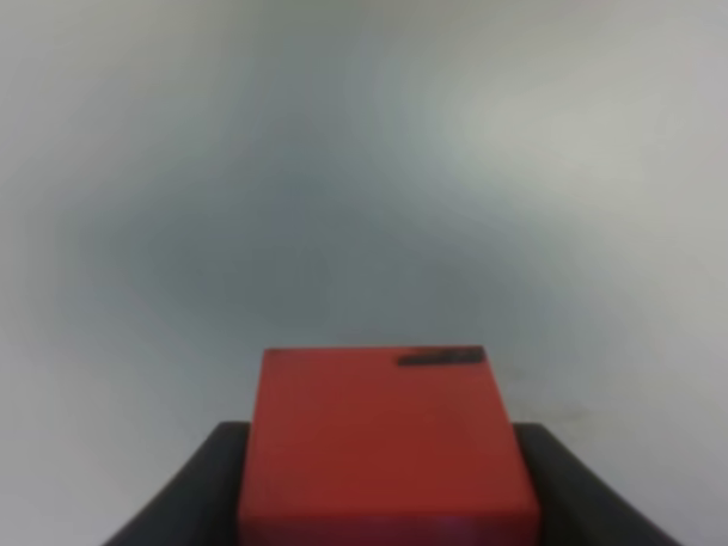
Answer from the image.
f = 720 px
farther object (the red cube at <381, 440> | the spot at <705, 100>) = spot at <705, 100>
